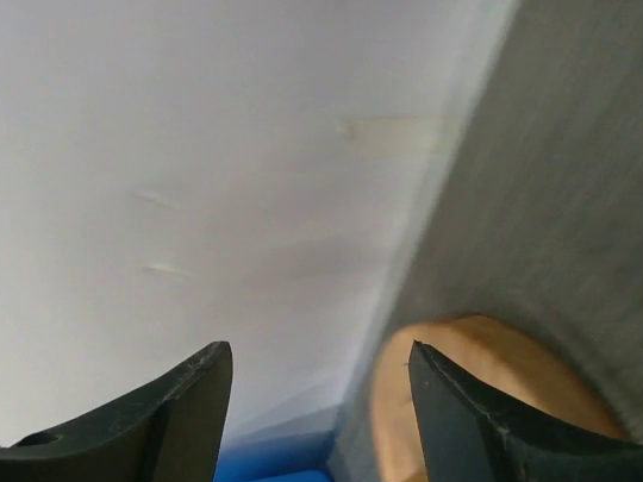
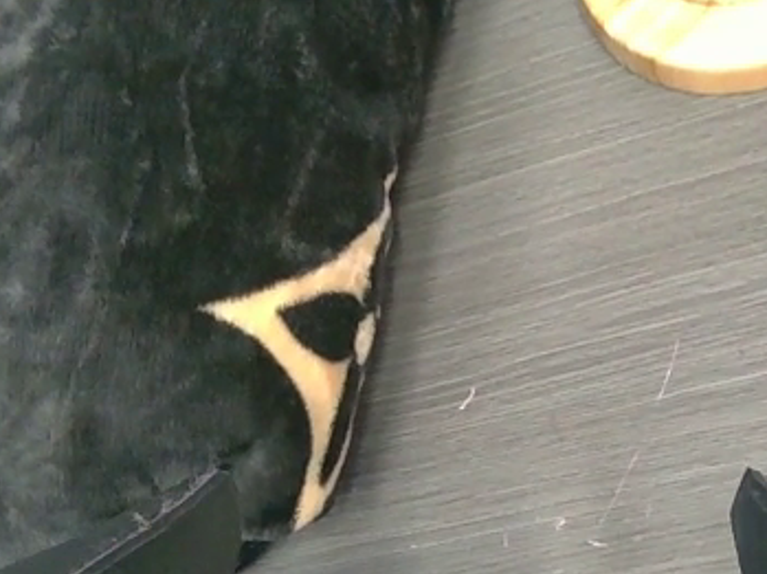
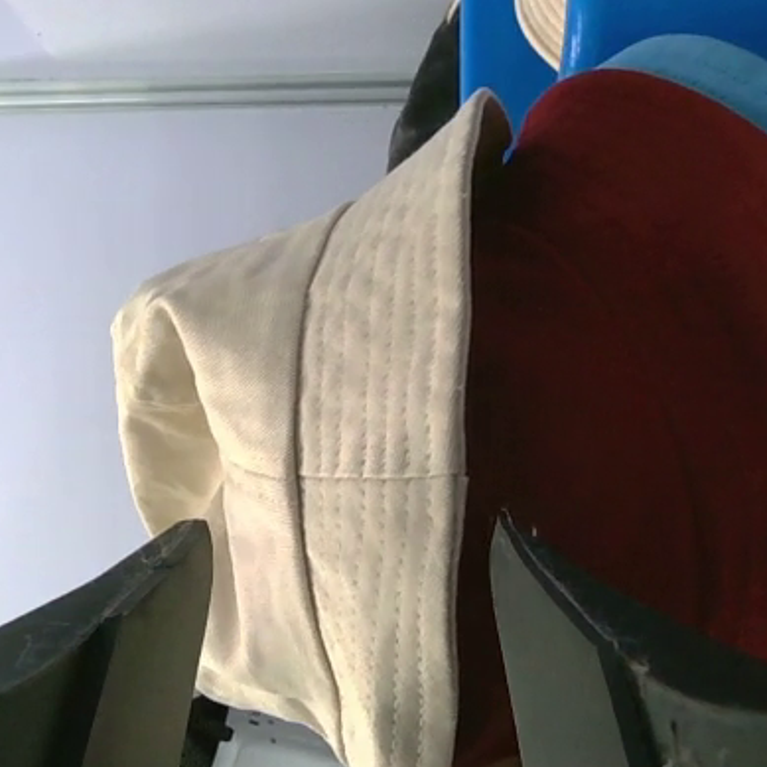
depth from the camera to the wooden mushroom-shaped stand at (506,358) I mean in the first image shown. around 0.159 meters
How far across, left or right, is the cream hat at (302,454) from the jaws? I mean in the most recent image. 0.011 meters to the left
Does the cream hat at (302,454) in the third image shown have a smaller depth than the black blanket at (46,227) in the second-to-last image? yes
